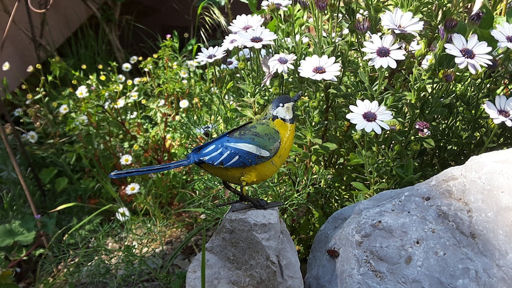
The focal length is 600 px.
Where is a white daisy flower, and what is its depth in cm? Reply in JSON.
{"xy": [369, 116], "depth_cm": 73.7}
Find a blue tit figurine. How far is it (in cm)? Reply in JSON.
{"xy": [242, 151], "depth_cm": 66.8}
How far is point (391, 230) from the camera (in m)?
0.679
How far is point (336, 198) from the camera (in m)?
0.892
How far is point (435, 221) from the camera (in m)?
0.678
